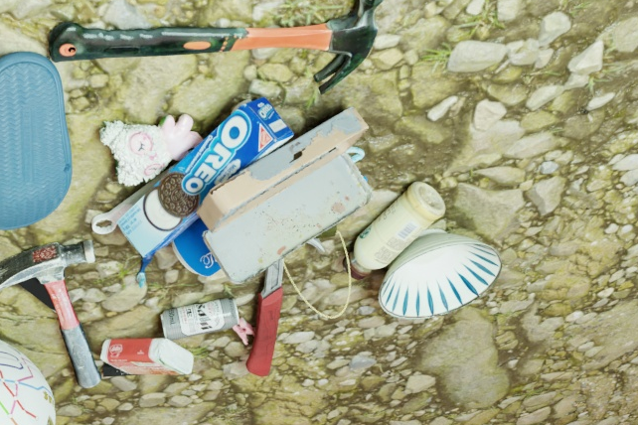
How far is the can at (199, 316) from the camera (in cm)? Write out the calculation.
Edges: (161, 325), (237, 311)
Actual span ≈ 11.0 cm
Span in pixels = √((237 - 161)² + (325 - 311)²) = 77 px
Focal length ≈ 910 px
Depth = focal length · actual span / span in pixels = 910 · 11.0 / 77 = 130.0 cm
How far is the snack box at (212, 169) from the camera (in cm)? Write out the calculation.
Edges: (127, 240), (277, 111)
Actual span ≈ 22.3 cm
Span in pixels = √((277 - 127)² + (240 - 111)²) = 198 px
Depth = focal length · actual span / span in pixels = 910 · 22.3 / 198 = 102.5 cm
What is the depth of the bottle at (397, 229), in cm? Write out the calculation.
Edges: (351, 272), (436, 191)
Actual span ≈ 15.7 cm
Span in pixels = √((436 - 351)² + (272 - 191)²) = 117 px
Depth = focal length · actual span / span in pixels = 910 · 15.7 / 117 = 122.1 cm
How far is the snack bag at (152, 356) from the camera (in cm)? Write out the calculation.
Edges: (100, 357), (193, 357)
Actual span ≈ 13.4 cm
Span in pixels = 193 - 100 = 93 px
Depth = focal length · actual span / span in pixels = 910 · 13.4 / 93 = 131.1 cm
